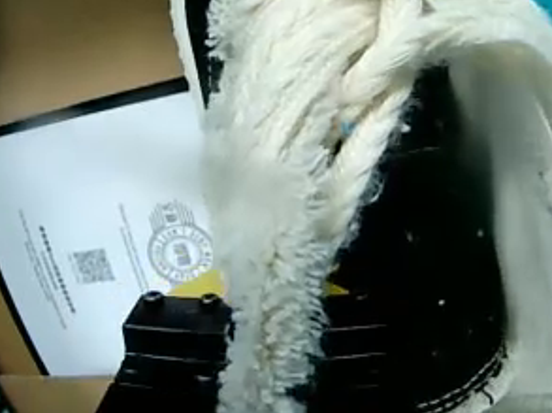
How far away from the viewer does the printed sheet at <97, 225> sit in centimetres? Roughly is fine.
I'd estimate 14 centimetres.
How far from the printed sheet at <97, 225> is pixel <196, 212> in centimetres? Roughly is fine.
Best guess: 4 centimetres.
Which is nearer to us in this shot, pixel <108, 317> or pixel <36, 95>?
That's pixel <36, 95>.
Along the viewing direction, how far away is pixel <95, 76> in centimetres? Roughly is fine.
I'd estimate 12 centimetres.
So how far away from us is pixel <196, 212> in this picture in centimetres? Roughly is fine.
Around 14 centimetres.
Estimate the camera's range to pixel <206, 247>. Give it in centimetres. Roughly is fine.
Its depth is about 14 centimetres.
